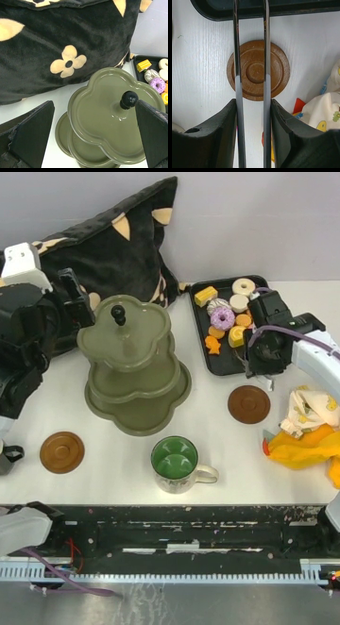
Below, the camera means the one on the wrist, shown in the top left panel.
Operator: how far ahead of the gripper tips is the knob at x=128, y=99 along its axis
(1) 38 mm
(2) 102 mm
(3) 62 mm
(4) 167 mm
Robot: 3
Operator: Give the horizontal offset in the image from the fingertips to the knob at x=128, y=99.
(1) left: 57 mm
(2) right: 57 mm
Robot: 2
